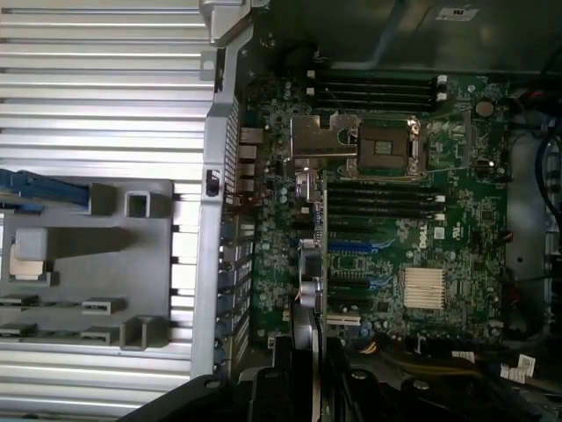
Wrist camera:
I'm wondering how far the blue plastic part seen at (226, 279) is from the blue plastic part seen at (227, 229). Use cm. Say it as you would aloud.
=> Four centimetres
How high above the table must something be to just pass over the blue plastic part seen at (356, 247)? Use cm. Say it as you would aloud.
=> Two centimetres
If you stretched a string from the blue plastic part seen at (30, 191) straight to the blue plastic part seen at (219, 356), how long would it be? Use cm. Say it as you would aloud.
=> Twenty-three centimetres
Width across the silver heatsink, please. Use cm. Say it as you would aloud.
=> Four centimetres
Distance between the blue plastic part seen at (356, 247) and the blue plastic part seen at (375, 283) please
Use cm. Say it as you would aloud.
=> Four centimetres
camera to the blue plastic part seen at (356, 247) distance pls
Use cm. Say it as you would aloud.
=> Forty centimetres
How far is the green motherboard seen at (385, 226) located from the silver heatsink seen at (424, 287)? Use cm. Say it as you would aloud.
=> Eight centimetres
